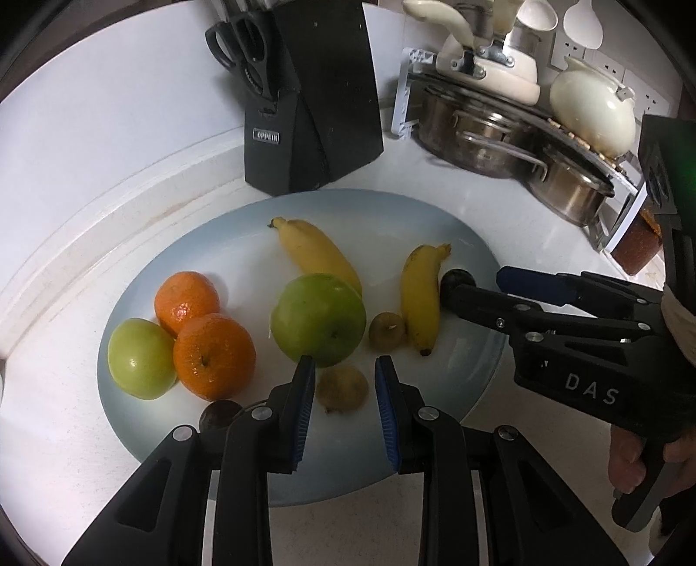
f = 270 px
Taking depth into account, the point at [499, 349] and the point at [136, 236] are 359mm apart.
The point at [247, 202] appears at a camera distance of 265mm.
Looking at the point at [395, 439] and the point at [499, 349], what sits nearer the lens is the point at [395, 439].
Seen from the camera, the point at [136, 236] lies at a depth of 231mm.
